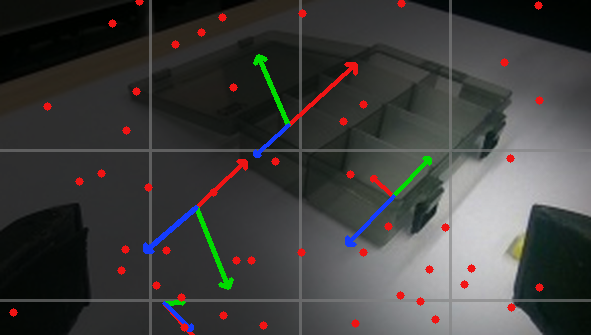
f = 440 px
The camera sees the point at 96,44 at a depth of 2019 mm.
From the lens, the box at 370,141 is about 309 mm away.
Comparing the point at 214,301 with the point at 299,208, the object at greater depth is the point at 299,208.
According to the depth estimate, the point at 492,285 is 273 mm from the camera.
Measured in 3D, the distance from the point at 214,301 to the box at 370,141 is 150 mm.
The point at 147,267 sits 255 mm from the camera.
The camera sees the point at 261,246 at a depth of 278 mm.
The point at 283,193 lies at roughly 318 mm from the camera.
